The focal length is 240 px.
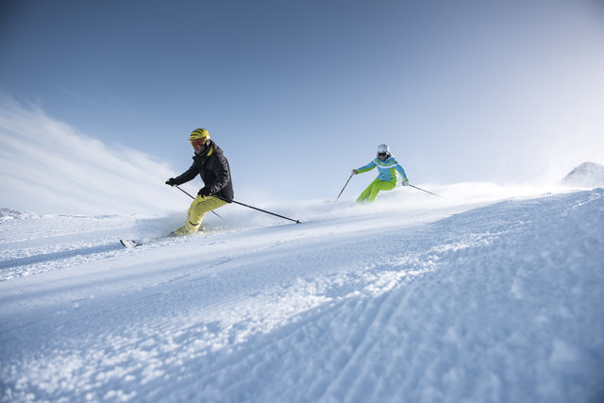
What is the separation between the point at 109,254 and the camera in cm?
310

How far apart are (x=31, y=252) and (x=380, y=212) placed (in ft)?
20.0

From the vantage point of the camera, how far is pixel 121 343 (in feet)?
3.35

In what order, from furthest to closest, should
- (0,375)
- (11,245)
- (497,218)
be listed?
1. (11,245)
2. (497,218)
3. (0,375)

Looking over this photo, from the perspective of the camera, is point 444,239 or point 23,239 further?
point 23,239

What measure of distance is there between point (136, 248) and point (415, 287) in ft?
12.1

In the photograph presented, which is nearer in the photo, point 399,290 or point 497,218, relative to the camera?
point 399,290

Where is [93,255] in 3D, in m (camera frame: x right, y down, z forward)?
(-2.70, 0.70, 3.11)

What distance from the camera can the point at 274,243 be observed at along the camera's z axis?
2.78m

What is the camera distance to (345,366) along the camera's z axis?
88 cm

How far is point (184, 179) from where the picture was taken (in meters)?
5.25

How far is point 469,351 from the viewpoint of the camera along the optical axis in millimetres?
855

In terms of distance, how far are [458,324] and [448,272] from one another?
1.56 ft

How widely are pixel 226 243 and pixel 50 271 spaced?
1688mm

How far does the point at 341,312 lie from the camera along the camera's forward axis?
1136 mm

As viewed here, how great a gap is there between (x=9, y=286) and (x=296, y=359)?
2.56 m

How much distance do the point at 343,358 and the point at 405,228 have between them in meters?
1.99

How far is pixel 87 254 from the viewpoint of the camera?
10.8 feet

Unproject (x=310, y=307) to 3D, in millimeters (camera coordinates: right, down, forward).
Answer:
(40, 529, 1201)

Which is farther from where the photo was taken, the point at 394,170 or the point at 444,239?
the point at 394,170

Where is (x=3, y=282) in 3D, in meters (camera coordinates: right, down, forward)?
(-2.61, 0.71, 2.10)

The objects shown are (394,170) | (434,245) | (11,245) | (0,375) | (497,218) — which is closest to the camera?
(0,375)

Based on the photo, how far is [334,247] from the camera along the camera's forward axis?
7.22 ft
